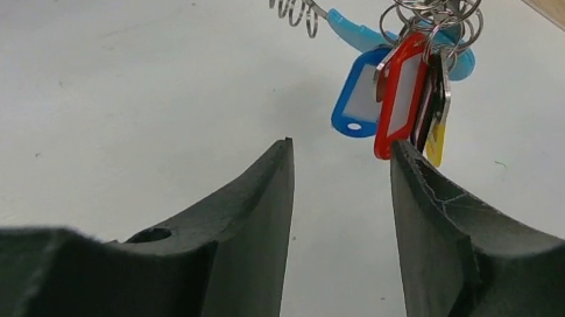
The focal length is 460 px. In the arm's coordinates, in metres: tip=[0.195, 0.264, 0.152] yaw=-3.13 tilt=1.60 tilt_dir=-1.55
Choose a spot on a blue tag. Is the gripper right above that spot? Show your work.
Blue tag: pixel (359, 108)
Spot straight below the gripper: (301, 289)
Error right in the picture ≈ 0.008 m
Error up in the picture ≈ 0.029 m
Picture right, in the arm's axes = (cos(yaw), sin(yaw)) = (cos(-3.13), sin(-3.13)) = (-1.000, -0.012)
Picture up, in the arm's axes = (-sin(yaw), cos(yaw)) = (0.012, -1.000)
Move = error right × picture right + error up × picture up = 0.008 × (-1.000, -0.012) + 0.029 × (0.012, -1.000) = (-0.008, -0.029) m
Target = tip + move = (0.195, 0.264) + (-0.008, -0.029) = (0.187, 0.235) m
Length of the move = √((-0.008)² + (-0.029)²) = 0.030 m
Lined up (within 0.02 m)? 0.030 ≥ 0.02, so no
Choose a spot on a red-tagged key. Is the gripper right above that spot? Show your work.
Red-tagged key: pixel (400, 94)
Spot straight below the gripper: (301, 289)
Error right in the picture ≈ 0.016 m
Error up in the picture ≈ 0.013 m
Picture right, in the arm's axes = (cos(yaw), sin(yaw)) = (cos(-3.13), sin(-3.13)) = (-1.000, -0.012)
Picture up, in the arm's axes = (-sin(yaw), cos(yaw)) = (0.012, -1.000)
Move = error right × picture right + error up × picture up = 0.016 × (-1.000, -0.012) + 0.013 × (0.012, -1.000) = (-0.016, -0.013) m
Target = tip + move = (0.195, 0.264) + (-0.016, -0.013) = (0.179, 0.251) m
Length of the move = √((-0.016)² + (-0.013)²) = 0.021 m
Lined up (within 0.02 m)? 0.021 ≥ 0.02, so no
